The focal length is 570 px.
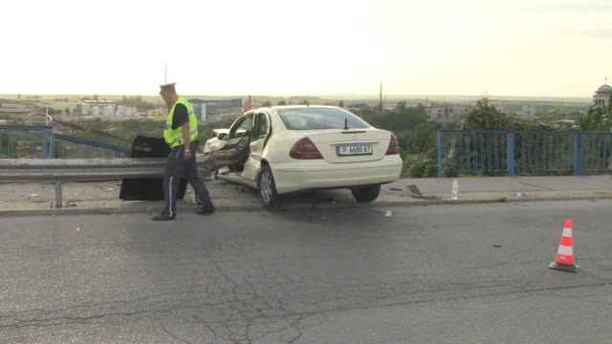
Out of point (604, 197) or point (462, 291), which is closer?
point (462, 291)

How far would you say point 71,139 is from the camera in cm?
1100

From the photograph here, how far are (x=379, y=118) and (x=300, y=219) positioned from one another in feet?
19.3

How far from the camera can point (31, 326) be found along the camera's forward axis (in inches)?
154

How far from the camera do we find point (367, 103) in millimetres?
14867

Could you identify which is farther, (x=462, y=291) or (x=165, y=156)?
(x=165, y=156)

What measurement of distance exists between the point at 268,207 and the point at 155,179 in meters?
1.75

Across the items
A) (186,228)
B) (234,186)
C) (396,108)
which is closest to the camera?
(186,228)

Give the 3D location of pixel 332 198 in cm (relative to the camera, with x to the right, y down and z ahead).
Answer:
(43, 43, 920)

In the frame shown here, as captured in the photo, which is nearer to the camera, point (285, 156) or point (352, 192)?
point (285, 156)

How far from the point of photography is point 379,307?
4.46 metres

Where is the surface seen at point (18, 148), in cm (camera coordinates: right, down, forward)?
(-548, -45, 1084)

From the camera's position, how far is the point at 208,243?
6.35 meters

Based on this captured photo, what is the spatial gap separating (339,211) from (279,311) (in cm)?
416

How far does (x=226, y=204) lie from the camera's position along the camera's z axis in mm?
8438

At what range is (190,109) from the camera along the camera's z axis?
7695mm

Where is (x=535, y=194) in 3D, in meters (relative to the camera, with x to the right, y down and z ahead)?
(4.24, 0.42, 10.55)

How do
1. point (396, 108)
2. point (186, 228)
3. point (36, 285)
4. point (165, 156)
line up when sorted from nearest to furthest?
1. point (36, 285)
2. point (186, 228)
3. point (165, 156)
4. point (396, 108)

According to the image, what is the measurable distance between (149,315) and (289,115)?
15.6 feet

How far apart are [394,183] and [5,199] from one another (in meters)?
6.73

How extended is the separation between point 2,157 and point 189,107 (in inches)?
189

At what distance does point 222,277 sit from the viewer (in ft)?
16.8

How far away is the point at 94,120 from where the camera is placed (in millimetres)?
11055
